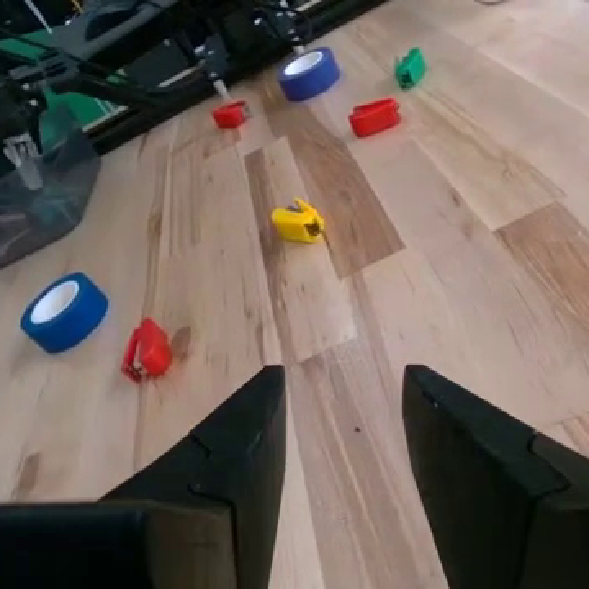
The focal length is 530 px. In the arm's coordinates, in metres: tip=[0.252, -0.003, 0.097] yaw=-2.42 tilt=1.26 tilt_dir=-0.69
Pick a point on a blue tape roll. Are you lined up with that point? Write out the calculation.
Blue tape roll: pixel (64, 313)
Where the gripper would land if lowered vertically: (478, 582)
Gap right in the image ≈ -0.241 m
Gap up in the image ≈ 0.211 m
Image right, in the arm's axes = (cos(yaw), sin(yaw)) = (cos(-2.42), sin(-2.42)) = (-0.751, -0.661)
Image up, in the arm's axes = (-sin(yaw), cos(yaw)) = (0.661, -0.751)
Move = gap right × image right + gap up × image up = -0.241 × (-0.751, -0.661) + 0.211 × (0.661, -0.751) = (0.320, 0.001) m
New position = tip + move = (0.252, -0.003) + (0.320, 0.001) = (0.572, -0.002) m
Length of the move = √(0.320² + 0.001²) = 0.320 m
Lined up (within 0.02 m)? 0.320 ≥ 0.02, so no
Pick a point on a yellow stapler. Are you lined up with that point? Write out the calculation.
Yellow stapler: pixel (296, 220)
Where the gripper would land if lowered vertically: (478, 582)
Gap right in the image ≈ -0.058 m
Gap up in the image ≈ 0.227 m
Image right, in the arm's axes = (cos(yaw), sin(yaw)) = (cos(-2.42), sin(-2.42)) = (-0.751, -0.661)
Image up, in the arm's axes = (-sin(yaw), cos(yaw)) = (0.661, -0.751)
Move = gap right × image right + gap up × image up = -0.058 × (-0.751, -0.661) + 0.227 × (0.661, -0.751) = (0.194, -0.132) m
New position = tip + move = (0.252, -0.003) + (0.194, -0.132) = (0.446, -0.135) m
Length of the move = √(0.194² + (-0.132)²) = 0.235 m
Lined up (within 0.02 m)? 0.235 ≥ 0.02, so no
